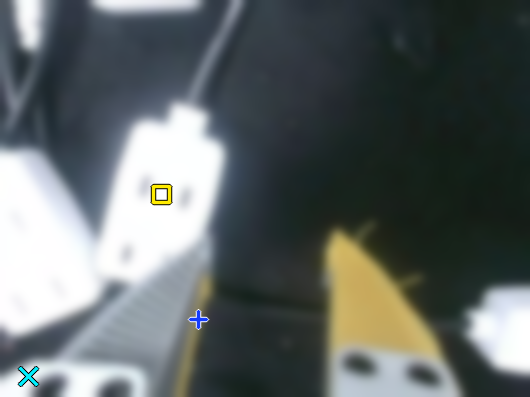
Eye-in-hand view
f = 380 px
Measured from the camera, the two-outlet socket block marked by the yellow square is 4.5 in away.
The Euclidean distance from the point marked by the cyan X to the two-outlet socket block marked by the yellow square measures 2.3 in.
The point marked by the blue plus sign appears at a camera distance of 4.2 in.
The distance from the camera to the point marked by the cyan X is 2.7 in.
